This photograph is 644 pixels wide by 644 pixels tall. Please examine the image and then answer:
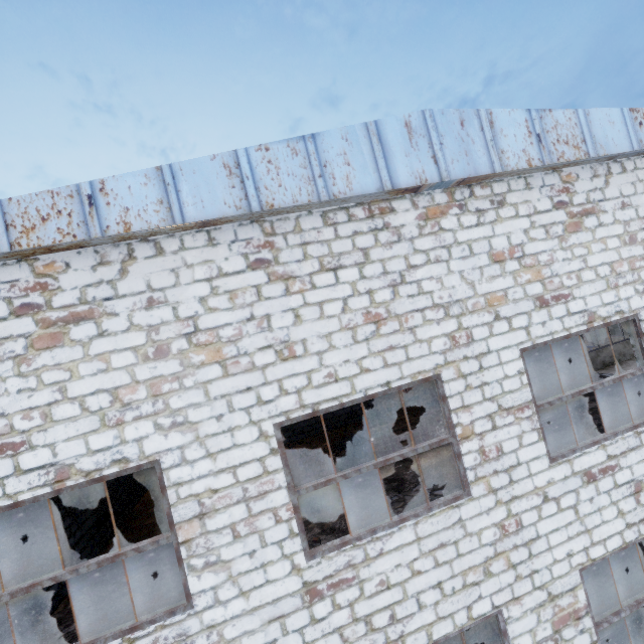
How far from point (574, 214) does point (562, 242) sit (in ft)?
2.08

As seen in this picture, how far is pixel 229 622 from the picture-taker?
14.8 feet

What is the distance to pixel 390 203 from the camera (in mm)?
5496

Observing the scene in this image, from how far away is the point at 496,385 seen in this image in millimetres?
5625

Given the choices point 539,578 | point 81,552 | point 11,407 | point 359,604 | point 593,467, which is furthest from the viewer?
point 81,552

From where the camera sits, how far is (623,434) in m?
6.12

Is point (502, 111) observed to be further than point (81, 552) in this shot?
No

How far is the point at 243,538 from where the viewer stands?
462 cm

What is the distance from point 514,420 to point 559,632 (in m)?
3.64

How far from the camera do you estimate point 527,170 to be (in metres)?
5.90

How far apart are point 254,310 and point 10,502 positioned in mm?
3932

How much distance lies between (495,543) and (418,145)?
6772 mm

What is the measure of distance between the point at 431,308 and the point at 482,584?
15.1 feet

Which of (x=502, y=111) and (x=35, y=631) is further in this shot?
(x=35, y=631)

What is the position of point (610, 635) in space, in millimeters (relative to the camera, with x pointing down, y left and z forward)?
(7453, -6855, 7656)

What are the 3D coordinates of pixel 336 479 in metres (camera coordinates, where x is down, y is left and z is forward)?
(2.44, -0.23, 4.99)

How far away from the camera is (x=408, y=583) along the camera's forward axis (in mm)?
5043

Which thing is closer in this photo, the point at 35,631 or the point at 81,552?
the point at 35,631

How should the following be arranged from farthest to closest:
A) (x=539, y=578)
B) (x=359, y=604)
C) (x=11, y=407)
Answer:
(x=539, y=578)
(x=359, y=604)
(x=11, y=407)

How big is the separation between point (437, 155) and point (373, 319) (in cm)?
296

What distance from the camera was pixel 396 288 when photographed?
540 cm

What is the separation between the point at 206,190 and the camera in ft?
15.1

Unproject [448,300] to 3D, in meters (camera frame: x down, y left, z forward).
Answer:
(-0.37, -2.18, 5.57)
